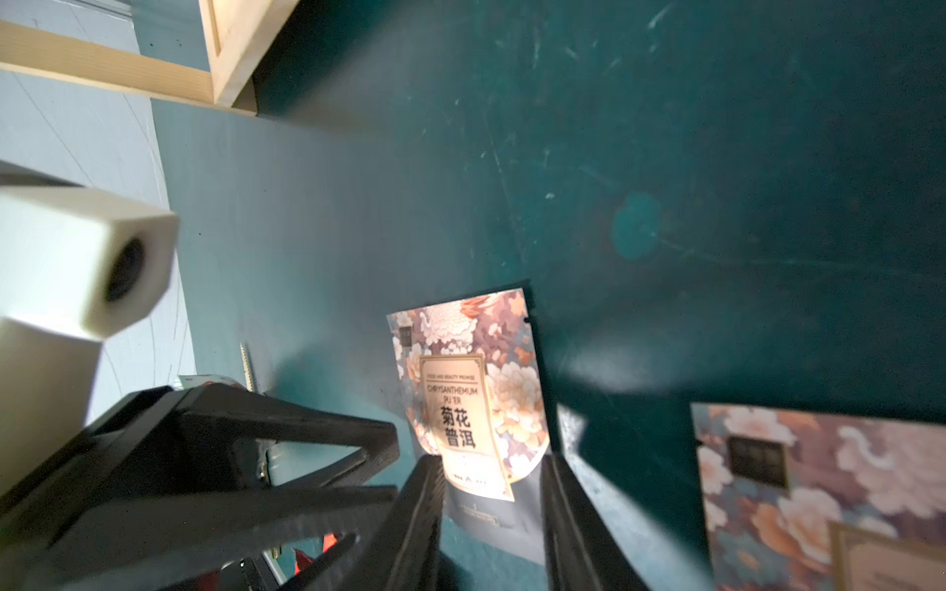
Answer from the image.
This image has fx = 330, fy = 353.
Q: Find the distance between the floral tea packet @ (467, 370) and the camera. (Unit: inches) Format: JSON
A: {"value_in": 5.0}
